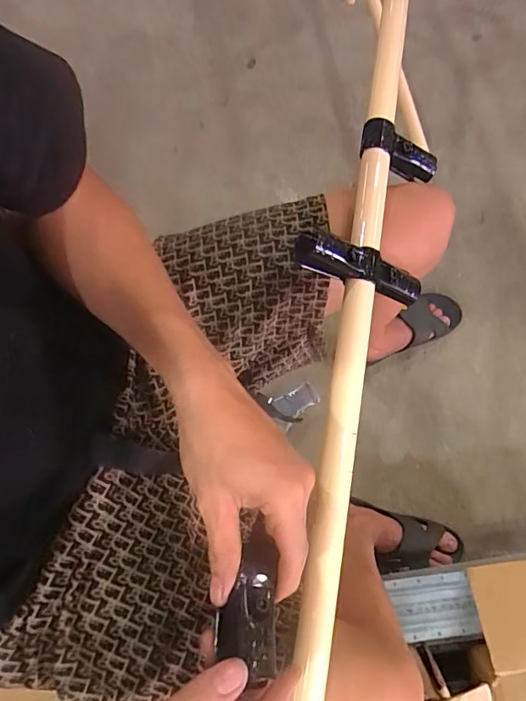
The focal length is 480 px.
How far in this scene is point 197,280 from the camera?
0.47 meters

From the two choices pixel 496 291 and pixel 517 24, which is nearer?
pixel 496 291

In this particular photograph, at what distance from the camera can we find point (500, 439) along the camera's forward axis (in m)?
0.83

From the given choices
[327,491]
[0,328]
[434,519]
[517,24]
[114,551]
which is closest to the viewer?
[0,328]

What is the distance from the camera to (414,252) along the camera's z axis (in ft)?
1.52

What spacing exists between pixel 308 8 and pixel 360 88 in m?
0.26

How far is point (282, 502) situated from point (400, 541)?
1.834 ft

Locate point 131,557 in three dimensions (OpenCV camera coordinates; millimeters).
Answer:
(-103, 175, 434)

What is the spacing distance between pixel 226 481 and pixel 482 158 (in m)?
0.99

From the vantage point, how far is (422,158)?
0.46m

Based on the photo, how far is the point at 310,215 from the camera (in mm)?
461

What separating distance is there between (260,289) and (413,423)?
545 millimetres

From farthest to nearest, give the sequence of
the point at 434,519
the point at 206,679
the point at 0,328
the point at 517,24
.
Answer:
the point at 517,24, the point at 434,519, the point at 0,328, the point at 206,679

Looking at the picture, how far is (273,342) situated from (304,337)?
34 millimetres

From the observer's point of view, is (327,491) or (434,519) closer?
(327,491)

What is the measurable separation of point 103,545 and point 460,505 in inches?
24.84

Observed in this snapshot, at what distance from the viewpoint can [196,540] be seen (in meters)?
0.45

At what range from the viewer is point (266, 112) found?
1.11 meters

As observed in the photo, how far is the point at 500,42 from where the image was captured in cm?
102.0

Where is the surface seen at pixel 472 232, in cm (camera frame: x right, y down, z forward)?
(45.2, -25.1, 94.5)

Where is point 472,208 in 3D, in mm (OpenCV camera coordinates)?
(456, -305, 954)

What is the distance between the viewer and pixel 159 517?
455 millimetres

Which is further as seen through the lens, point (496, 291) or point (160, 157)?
point (160, 157)
